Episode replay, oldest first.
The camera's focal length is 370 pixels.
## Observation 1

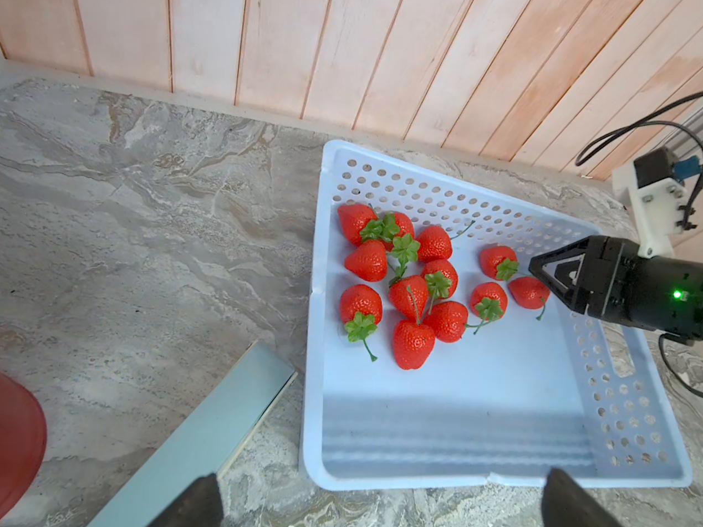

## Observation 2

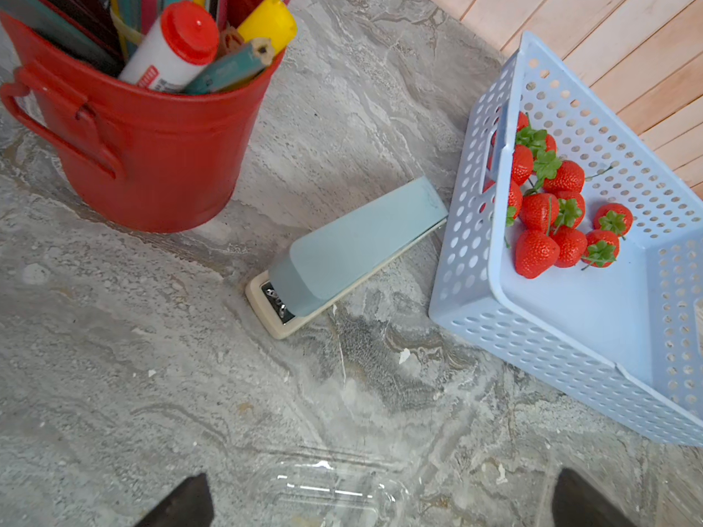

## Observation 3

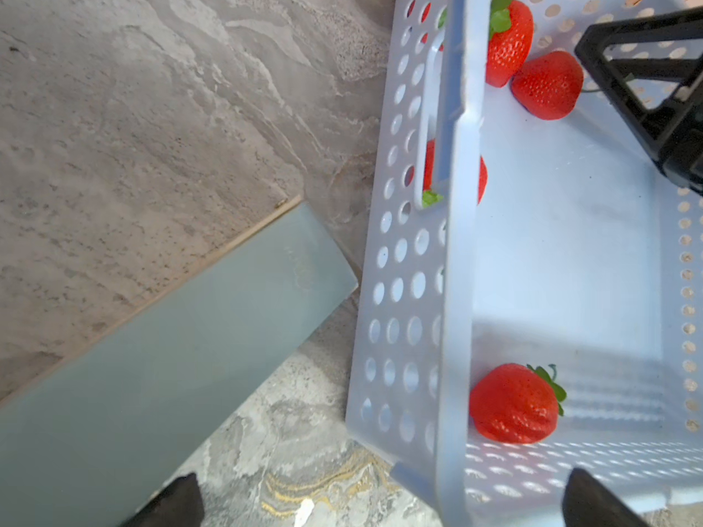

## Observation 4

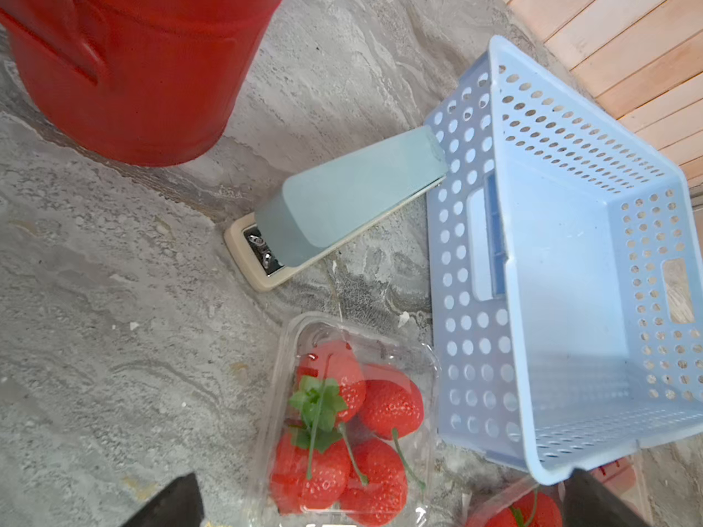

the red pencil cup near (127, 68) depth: 5.2 in
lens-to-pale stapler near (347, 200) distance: 7.0 in
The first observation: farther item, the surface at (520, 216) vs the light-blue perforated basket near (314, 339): the surface at (520, 216)
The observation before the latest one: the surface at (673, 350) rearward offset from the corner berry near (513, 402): 4.6 in
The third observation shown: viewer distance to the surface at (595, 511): 2.9 in
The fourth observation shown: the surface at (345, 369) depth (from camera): 7.3 in
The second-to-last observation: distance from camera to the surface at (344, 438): 6.6 in
